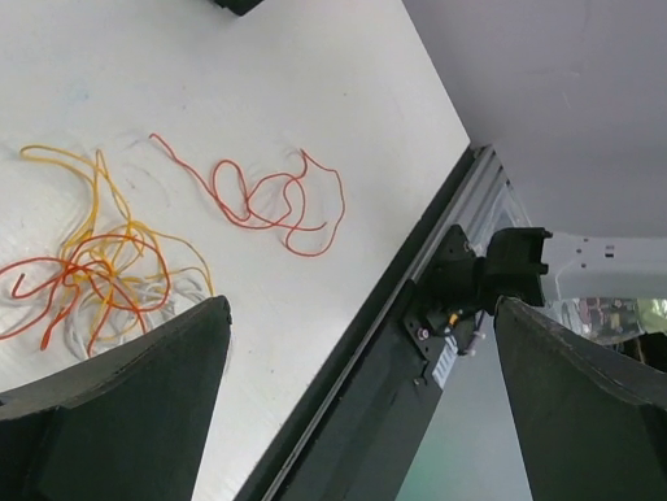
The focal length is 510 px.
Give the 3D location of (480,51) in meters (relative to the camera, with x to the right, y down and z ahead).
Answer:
(0.219, -0.296, 0.742)

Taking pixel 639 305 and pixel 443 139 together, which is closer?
pixel 443 139

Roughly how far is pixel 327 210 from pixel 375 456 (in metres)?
0.255

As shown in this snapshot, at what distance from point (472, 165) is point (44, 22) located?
0.610 meters

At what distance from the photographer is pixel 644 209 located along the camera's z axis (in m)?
0.772

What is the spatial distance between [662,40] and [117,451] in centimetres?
76.6

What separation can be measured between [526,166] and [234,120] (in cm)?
54.6

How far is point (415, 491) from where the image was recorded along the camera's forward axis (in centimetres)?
55.5

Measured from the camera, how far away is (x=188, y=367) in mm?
118

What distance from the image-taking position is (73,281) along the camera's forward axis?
0.344m

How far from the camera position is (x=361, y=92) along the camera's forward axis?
0.600 m

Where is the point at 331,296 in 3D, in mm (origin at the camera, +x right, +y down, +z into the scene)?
(-1, 46, 514)

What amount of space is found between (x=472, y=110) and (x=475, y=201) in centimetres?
15.9

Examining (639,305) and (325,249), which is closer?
(325,249)

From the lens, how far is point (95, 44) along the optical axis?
1.248 feet

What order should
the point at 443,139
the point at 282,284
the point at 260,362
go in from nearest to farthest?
the point at 260,362, the point at 282,284, the point at 443,139

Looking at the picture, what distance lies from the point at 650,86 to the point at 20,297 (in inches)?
29.64

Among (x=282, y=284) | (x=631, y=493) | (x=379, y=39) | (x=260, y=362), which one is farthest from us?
(x=379, y=39)

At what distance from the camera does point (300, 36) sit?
0.539 metres

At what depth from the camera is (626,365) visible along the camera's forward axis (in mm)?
89

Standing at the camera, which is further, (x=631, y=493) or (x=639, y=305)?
(x=639, y=305)

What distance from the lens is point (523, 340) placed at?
0.395ft

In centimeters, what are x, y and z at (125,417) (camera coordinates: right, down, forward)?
(-3.5, 2.8, 8.9)
